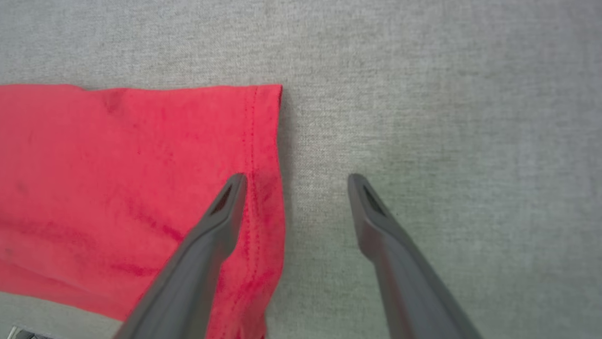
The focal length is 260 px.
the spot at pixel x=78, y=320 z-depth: 16 cm
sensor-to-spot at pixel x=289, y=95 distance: 12 cm
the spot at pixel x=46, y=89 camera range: 15 cm
